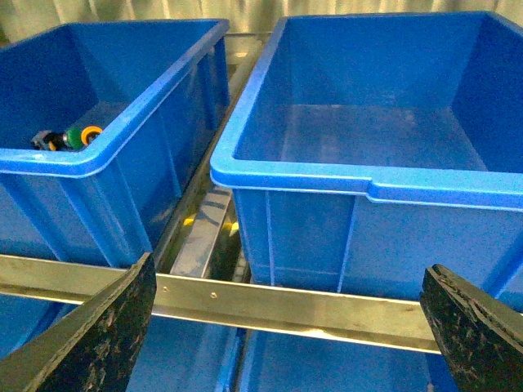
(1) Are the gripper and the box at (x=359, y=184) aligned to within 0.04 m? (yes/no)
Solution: No.
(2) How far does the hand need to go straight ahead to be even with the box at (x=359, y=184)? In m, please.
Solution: ~0.115 m.
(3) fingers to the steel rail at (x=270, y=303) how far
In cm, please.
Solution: ~23.3 cm.
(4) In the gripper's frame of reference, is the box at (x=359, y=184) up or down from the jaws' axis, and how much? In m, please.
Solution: 0.028 m down.
